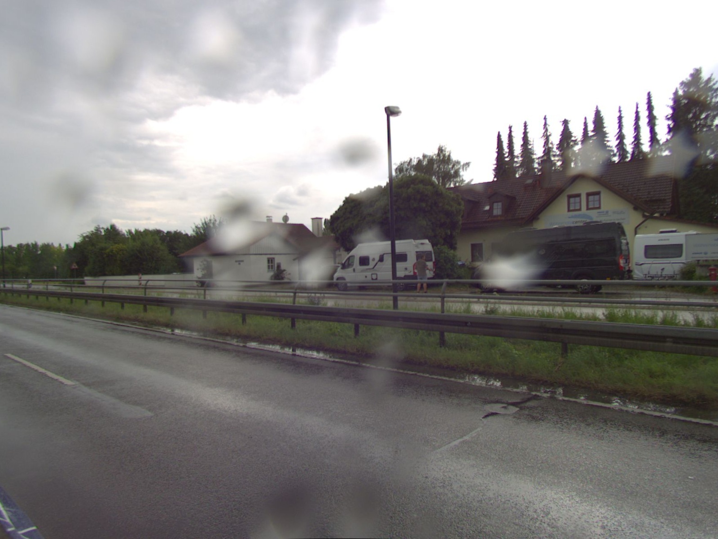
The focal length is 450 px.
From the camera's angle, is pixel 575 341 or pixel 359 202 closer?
pixel 575 341

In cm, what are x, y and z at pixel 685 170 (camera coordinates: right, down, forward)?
(2771, -813, 3893)

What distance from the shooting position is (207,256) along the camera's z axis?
37662 millimetres

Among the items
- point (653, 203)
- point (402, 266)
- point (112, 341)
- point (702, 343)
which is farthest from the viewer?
point (653, 203)

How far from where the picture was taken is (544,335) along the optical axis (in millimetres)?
6438

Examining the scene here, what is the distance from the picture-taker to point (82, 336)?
11.0 metres

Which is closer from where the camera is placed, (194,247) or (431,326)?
(431,326)

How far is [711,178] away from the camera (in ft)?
129

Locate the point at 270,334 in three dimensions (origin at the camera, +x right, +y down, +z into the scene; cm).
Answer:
(-200, 143, 1006)

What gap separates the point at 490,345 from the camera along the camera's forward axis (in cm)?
789

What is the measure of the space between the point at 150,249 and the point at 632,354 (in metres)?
43.3

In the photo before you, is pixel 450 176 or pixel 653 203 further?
pixel 450 176

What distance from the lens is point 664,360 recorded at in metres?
6.26

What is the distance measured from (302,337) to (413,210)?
1864 centimetres

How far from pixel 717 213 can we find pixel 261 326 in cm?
4269

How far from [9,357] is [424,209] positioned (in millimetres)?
22227

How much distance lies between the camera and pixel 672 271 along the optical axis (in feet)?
69.3

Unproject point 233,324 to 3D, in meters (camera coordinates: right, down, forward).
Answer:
(-3.34, 1.43, 11.83)

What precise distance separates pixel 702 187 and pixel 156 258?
166 ft

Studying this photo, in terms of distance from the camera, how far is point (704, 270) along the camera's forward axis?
17.9m

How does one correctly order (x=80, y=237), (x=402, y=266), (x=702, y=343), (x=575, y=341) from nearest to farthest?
(x=702, y=343) → (x=575, y=341) → (x=402, y=266) → (x=80, y=237)

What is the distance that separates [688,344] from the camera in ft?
17.7

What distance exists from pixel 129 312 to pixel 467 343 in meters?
12.7
